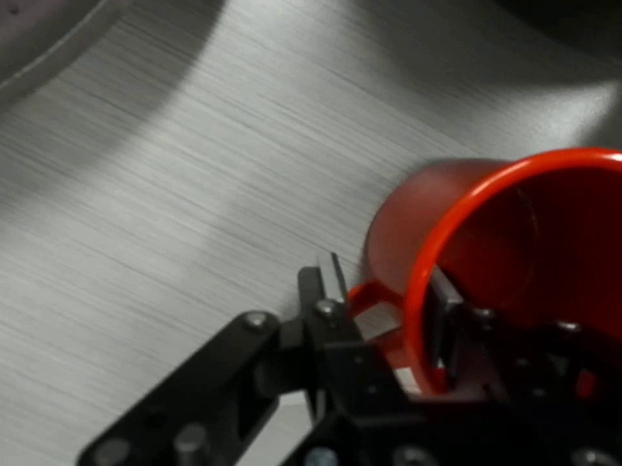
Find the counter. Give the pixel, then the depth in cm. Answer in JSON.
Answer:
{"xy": [180, 246], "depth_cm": 20.8}

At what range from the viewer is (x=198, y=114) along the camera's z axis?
198mm

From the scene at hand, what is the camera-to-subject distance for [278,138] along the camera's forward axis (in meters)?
0.202

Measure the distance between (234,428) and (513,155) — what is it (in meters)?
0.168

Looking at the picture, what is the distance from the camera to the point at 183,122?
19.8 cm

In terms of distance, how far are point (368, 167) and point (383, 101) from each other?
28mm

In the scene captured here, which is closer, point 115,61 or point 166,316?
point 115,61

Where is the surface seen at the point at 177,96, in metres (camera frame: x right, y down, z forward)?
(-0.056, -0.057, 0.196)

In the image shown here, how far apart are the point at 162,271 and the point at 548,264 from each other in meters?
0.164

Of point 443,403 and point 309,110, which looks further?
point 309,110

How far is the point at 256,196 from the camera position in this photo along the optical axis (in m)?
0.206

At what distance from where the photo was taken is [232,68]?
0.643 feet

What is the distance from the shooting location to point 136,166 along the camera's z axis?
20.0 centimetres

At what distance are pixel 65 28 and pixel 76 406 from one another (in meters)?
0.166

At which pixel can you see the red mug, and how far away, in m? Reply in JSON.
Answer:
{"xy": [550, 246], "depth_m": 0.200}

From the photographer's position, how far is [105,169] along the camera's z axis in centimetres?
19.9

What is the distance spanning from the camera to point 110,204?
0.663ft

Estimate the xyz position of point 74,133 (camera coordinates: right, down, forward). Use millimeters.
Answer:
(-100, -42, 196)

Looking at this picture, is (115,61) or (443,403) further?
(115,61)
